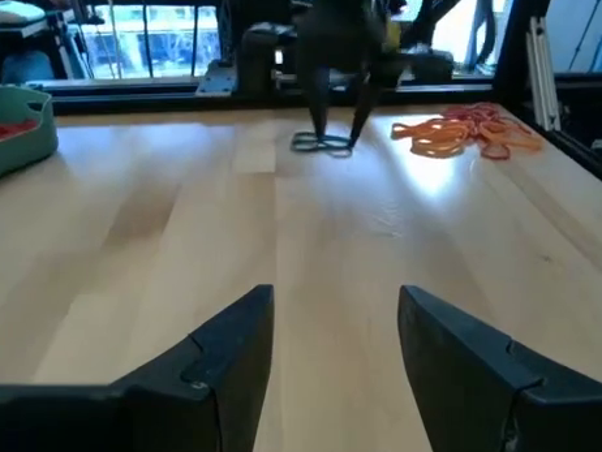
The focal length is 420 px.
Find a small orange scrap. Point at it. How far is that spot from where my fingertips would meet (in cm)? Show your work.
Where the fingertips would meet: at (340, 303), depth ≈ 11.0 cm
Small orange scrap: at (472, 123), depth ≈ 50.5 cm
Forward = object depth - fingertip depth = 50.5 - 11.0 = 39.5 cm
Right of the fingertips ≈ 19.6 cm
Down from the fingertips ≈ -14.7 cm
Straight-line distance = √(forward² + right² + down²) = √(39.5² + 19.6² + (-14.7)²) = 46.5 cm
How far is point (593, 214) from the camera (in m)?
0.362
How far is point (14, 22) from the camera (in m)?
1.533
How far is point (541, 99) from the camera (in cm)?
52.0
